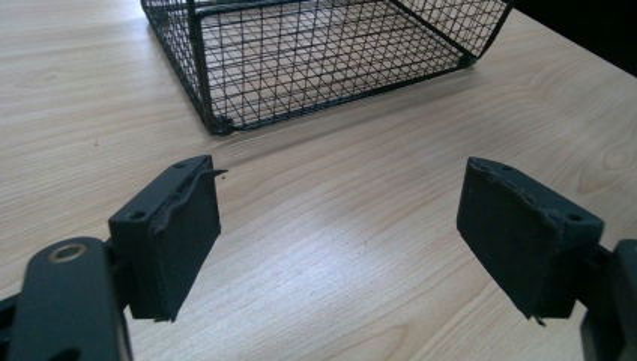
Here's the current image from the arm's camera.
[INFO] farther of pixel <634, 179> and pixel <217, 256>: pixel <634, 179>
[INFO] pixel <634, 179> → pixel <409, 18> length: 31 cm
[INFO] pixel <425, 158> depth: 27 cm
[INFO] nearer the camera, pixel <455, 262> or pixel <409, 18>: pixel <455, 262>
